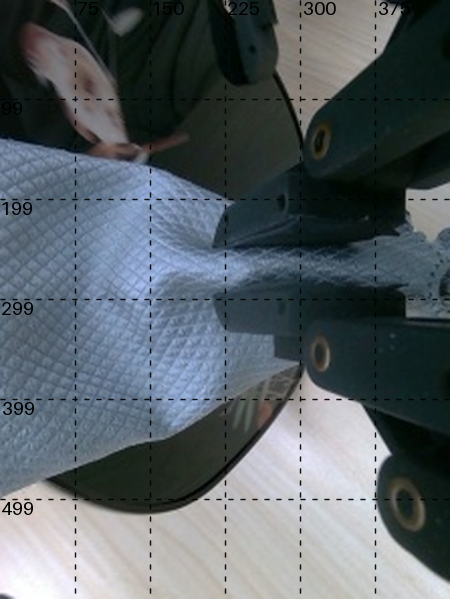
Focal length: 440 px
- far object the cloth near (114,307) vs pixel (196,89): Pixel (196,89)
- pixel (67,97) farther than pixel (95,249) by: 3 centimeters
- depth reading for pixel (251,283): 9 centimeters
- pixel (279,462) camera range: 25 centimeters
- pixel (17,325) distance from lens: 8 centimeters
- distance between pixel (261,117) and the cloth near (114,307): 14 centimeters
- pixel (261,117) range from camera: 20 centimeters
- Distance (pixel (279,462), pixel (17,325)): 20 centimeters
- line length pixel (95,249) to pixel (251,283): 3 centimeters
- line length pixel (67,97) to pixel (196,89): 6 centimeters
